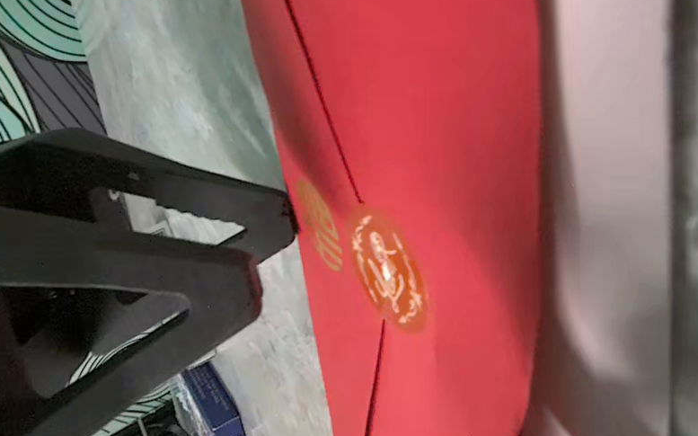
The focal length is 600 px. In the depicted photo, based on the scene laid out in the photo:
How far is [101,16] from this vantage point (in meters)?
0.38

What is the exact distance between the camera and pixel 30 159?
192 mm

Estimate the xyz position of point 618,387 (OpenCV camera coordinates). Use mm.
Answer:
(39, 22, 88)

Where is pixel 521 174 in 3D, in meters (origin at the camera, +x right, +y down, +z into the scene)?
(0.026, -0.006, 0.087)

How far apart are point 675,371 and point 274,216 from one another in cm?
12.8

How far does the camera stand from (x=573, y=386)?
0.10 m

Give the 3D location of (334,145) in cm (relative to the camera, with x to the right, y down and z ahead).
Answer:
(-0.3, -1.6, 13.7)

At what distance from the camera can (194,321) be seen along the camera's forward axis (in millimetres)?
158

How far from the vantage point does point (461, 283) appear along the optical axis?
111mm

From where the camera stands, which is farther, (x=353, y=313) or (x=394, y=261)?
(x=353, y=313)

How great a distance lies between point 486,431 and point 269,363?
18.1 centimetres

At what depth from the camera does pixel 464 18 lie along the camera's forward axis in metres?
0.08

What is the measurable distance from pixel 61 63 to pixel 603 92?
0.56m

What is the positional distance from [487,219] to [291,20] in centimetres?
6.5

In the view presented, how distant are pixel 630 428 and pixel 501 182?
0.124ft

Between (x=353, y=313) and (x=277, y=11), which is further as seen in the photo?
(x=353, y=313)

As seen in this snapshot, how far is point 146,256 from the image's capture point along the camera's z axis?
0.503 ft

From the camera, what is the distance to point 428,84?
0.10 meters

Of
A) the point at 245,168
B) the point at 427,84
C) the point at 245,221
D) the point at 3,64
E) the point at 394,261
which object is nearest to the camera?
the point at 427,84

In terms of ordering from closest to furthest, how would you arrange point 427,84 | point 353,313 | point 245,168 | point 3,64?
point 427,84 < point 353,313 < point 245,168 < point 3,64

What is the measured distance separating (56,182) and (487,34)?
0.521 ft

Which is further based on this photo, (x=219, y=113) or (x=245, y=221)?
(x=219, y=113)

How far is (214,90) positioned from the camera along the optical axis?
0.22m
